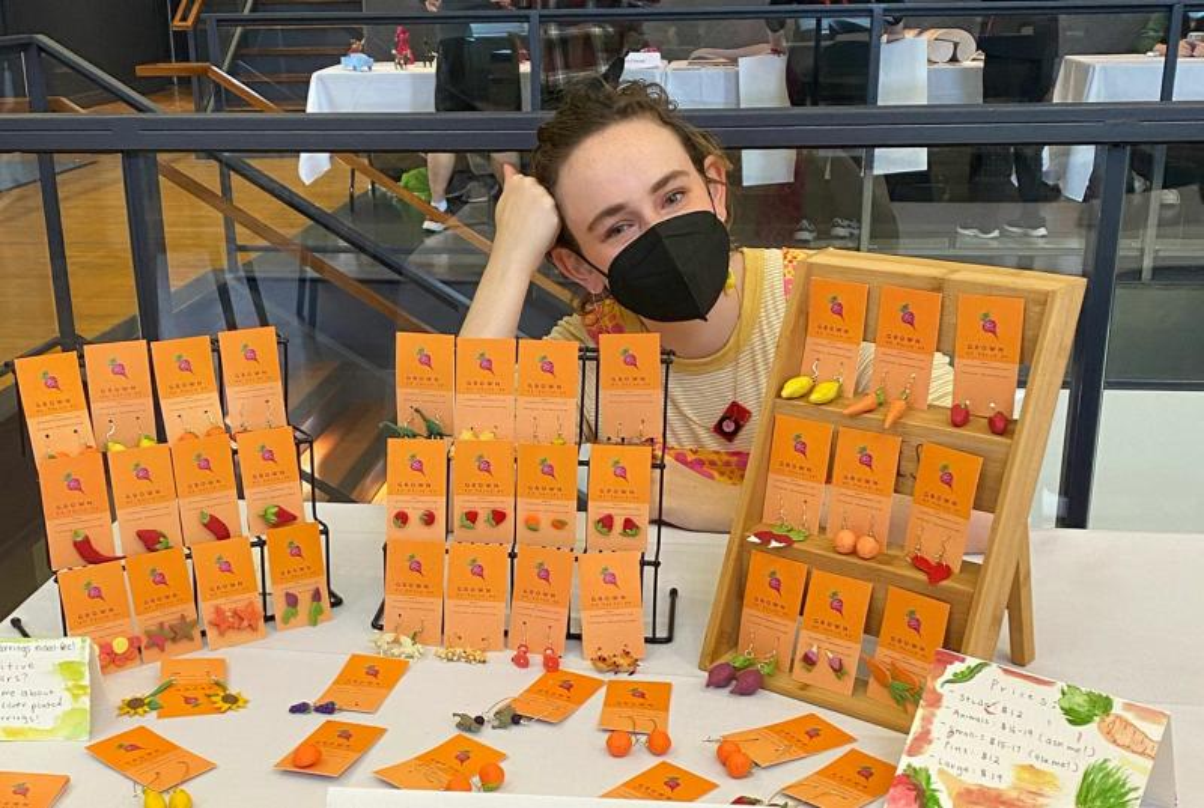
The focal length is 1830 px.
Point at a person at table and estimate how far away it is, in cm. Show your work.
Pixel: (650, 274)
Edge pixels: (560, 107), (745, 464)
Span in pixels = √((745 − 560)² + (464 − 107)²) = 402 px
Actual span ≈ 41.5 cm
Distance from the camera = focal length × actual span / span in pixels = 1830 × 41.5 / 402 = 188.9 cm
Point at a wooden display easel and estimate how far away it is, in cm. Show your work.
Pixel: (920, 426)
Edge pixels: (830, 706), (992, 268)
Span in pixels = √((992 − 830)² + (706 − 268)²) = 467 px
Actual span ≈ 40.9 cm
Distance from the camera = focal length × actual span / span in pixels = 1830 × 40.9 / 467 = 160.3 cm
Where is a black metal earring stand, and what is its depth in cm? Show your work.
Pixel: (661, 500)
Edge pixels: (580, 638), (661, 352)
Span in pixels = √((661 − 580)² + (638 − 352)²) = 297 px
Actual span ≈ 28.4 cm
Distance from the camera = focal length × actual span / span in pixels = 1830 × 28.4 / 297 = 175.0 cm
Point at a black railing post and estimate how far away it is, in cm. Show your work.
Pixel: (1091, 345)
Edge pixels: (1070, 525), (1115, 143)
Span in pixels = √((1115 − 1070)² + (525 − 143)²) = 385 px
Actual span ≈ 47.3 cm
Distance from the camera = focal length × actual span / span in pixels = 1830 × 47.3 / 385 = 224.8 cm
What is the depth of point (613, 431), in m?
1.739
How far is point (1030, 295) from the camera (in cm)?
157.8
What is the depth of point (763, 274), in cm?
194.4
